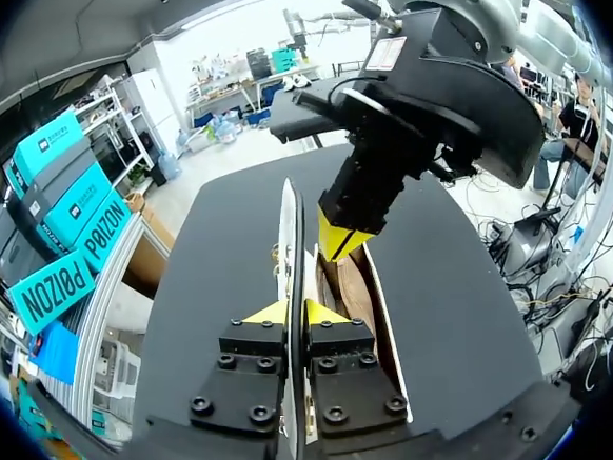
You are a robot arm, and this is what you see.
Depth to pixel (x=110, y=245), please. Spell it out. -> two feet
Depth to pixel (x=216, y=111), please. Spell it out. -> twelve feet
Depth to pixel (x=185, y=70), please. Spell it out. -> ten feet
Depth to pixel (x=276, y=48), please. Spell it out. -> ten feet
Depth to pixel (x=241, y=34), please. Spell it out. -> nine feet
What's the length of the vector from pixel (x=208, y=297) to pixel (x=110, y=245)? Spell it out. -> two feet
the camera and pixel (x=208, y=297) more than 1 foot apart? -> yes
